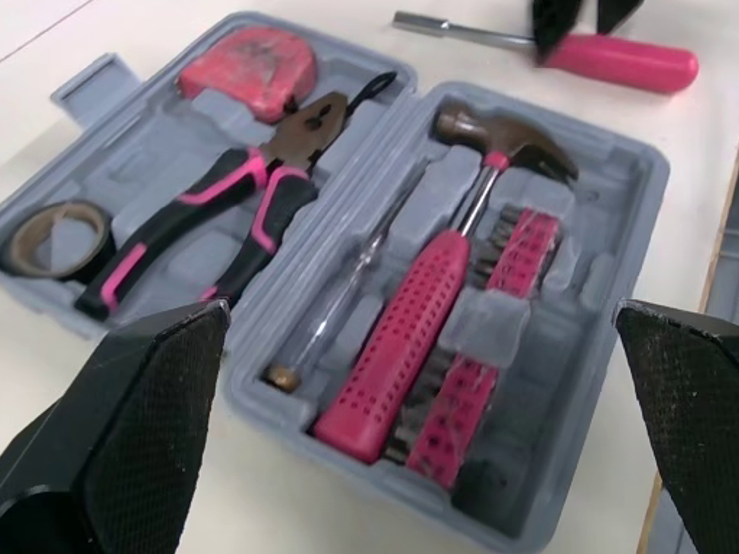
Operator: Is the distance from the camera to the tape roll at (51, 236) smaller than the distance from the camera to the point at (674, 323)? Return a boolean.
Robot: False
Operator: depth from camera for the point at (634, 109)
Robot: I'd say 31.9 cm.
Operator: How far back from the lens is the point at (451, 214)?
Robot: Looks like 25.3 cm.
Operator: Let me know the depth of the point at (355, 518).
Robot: Maybe 19.4 cm.
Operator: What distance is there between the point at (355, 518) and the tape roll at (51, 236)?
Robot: Around 17.3 cm.
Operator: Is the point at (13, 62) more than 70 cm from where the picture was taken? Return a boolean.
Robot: False
